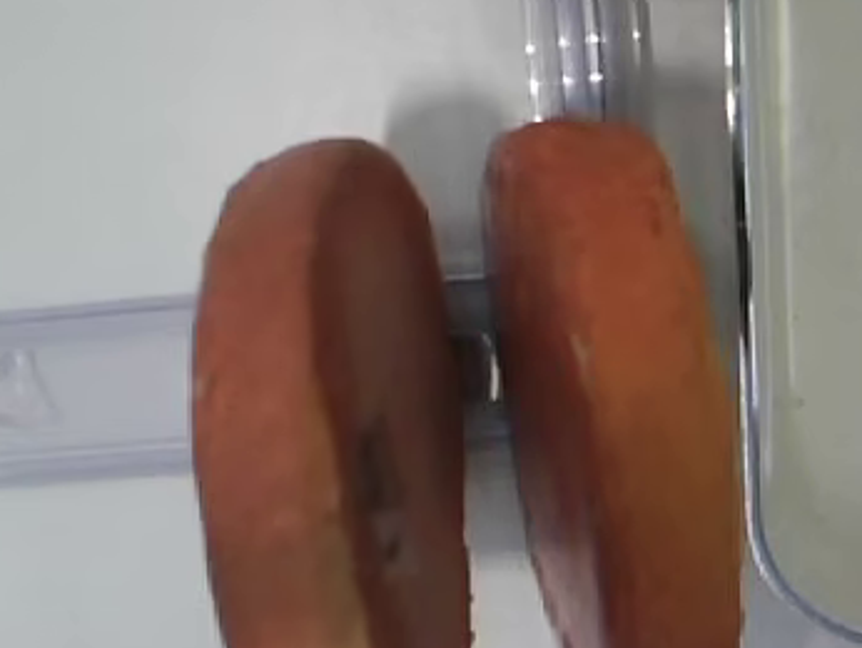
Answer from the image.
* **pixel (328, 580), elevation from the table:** 100 mm
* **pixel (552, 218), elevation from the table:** 78 mm
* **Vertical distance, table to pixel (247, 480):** 98 mm
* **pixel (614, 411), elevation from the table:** 96 mm
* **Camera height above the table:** 230 mm
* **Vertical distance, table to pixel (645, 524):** 98 mm
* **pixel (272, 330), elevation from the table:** 91 mm
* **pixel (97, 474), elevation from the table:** 0 mm
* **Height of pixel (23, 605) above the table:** 0 mm
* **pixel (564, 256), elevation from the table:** 84 mm
